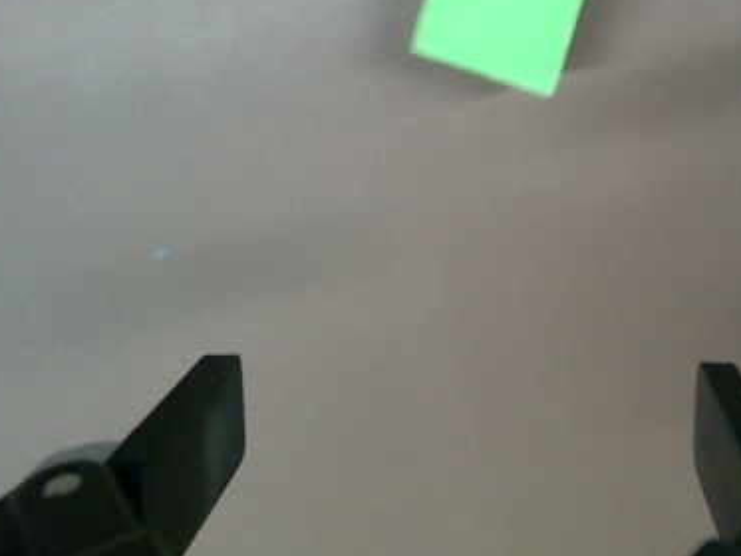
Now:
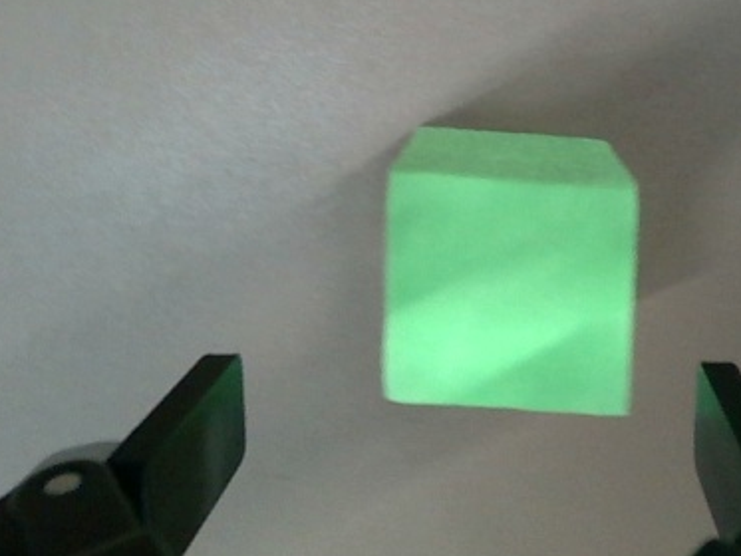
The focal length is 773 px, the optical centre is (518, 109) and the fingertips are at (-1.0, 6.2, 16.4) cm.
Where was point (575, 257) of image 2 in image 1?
out of view
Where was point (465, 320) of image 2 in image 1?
[473, 11]
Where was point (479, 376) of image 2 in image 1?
[472, 47]
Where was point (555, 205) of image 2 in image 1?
out of view
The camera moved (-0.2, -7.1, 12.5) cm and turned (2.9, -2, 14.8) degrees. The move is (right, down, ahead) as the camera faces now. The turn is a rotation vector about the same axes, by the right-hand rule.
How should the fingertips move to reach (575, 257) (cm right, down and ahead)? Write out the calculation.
Same point in image 1: out of view, so can't triangulate
Depth: about 18.5 cm
Right of the camera = (x - centre x) * depth / focal length = (575 - 518) * 18.5 / 773 = 1.4 cm
Down from the camera = (y - centre y) * depth / focal length = (257 - 109) * 18.5 / 773 = 3.5 cm
Offset = (right, down, depth) - fingertips = (1.4, 3.5, 18.5) - (-1.0, 6.2, 16.4) = (2.4, -2.7, 2.1) cm
Between the fingers? no
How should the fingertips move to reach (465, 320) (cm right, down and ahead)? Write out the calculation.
Same point in image 1: (473, 11)
Lens distortion: small
With the camera's turn undone = (473, 11) rotated by (-2.9, 2, -14.8) degrees = (482, 61)
Shift in y = 61 - 320 = -259 px
Pixels from centre = 61 - 109 = -48 px
Depth = (focal length * move down - pixels from centre * move ahead) / shift = (773 * (-7.1) - (-48) * 12.5) / (-259) = (-5488.3 - (-600)) / (-259) = -4888.3 / (-259) = 18.9 cm
Right of the camera = (x - centre x) * depth / focal length = (465 - 518) * 18.9 / 773 = -1.3 cm
Down from the camera = (y - centre y) * depth / focal length = (320 - 109) * 18.9 / 773 = 5.2 cm
Offset = (right, down, depth) - fingertips = (-1.3, 5.2, 18.9) - (-1.0, 6.2, 16.4) = (-0.3, -1.0, 2.5) cm
Between the fingers? no
